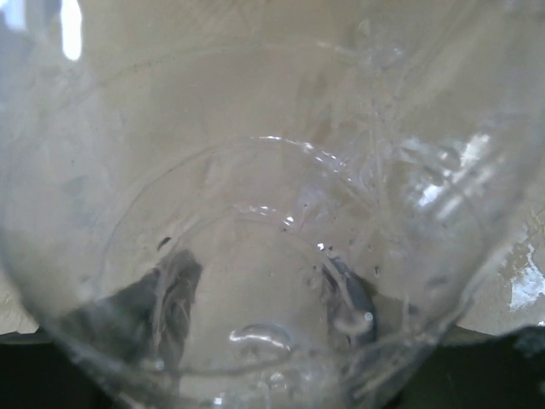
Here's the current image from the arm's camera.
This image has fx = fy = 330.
So how far away from us is the point at (508, 94) in this picture?
1. 20.4 centimeters 2. 3.6 centimeters 3. 6.4 centimeters 4. 11.4 centimeters

1.

What's the range from the camera to the point at (501, 253)?
1. 8.8 centimeters 2. 38.0 centimeters 3. 78.8 centimeters 4. 18.3 centimeters

4.

closer one? the point at (278, 321) / the point at (37, 318)
1. the point at (37, 318) 2. the point at (278, 321)

2.

Report the depth value at the point at (401, 285).
1. 14.0 centimeters 2. 19.7 centimeters

2.

What distance separates the point at (531, 64) from the point at (278, 321)?
1. 11.3 centimeters 2. 46.8 centimeters 3. 23.0 centimeters

3.

